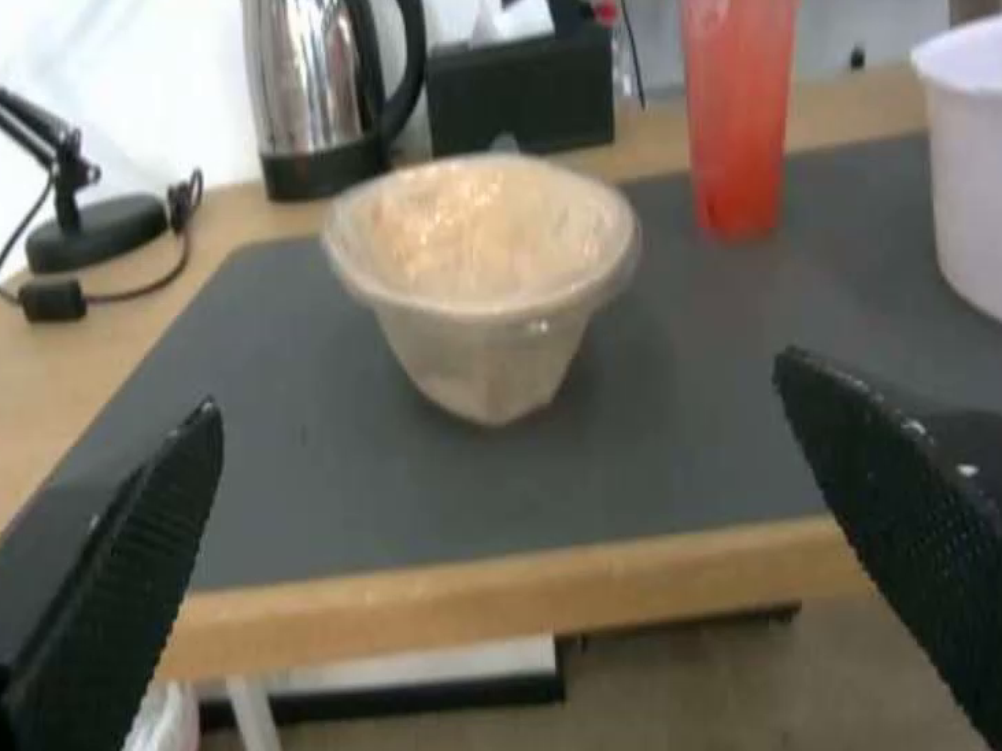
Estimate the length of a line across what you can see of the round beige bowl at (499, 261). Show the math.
Physical size ≈ 15.1 cm
Opposite edges: (385, 340), (610, 186)
Size in pixels = √((610 − 385)² + (340 − 186)²) = 273 px
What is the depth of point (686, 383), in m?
0.338
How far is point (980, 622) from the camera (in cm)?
8.2
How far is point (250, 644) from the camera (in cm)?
27.3
